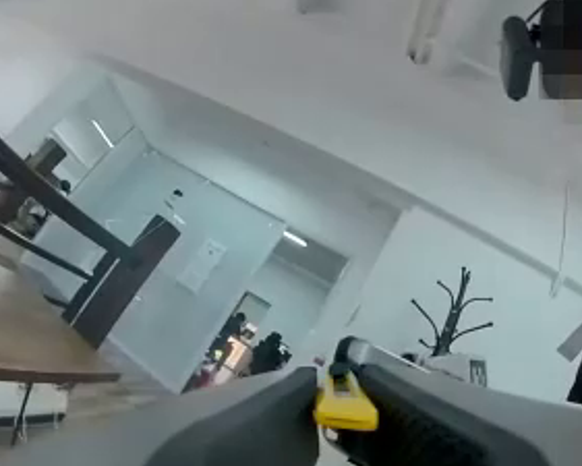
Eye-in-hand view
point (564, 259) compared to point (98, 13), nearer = Point (564, 259).
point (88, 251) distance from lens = 3.74 m.
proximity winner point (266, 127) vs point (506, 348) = Point (506, 348).
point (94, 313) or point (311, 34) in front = Point (94, 313).
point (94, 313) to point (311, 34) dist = 2.72 m.
